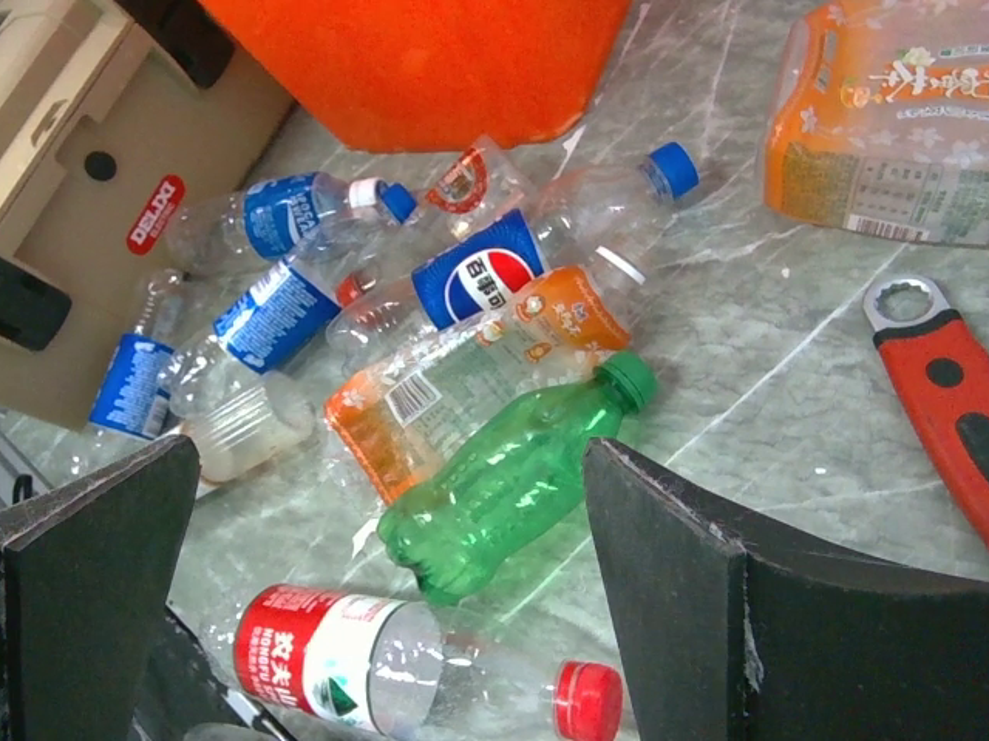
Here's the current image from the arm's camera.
the red-handled wrench left/right of gripper ... right
the green bottle left/right of gripper ... right
the red-handled wrench forward separation from the jaw tips along the gripper's axis ... 3.2 inches
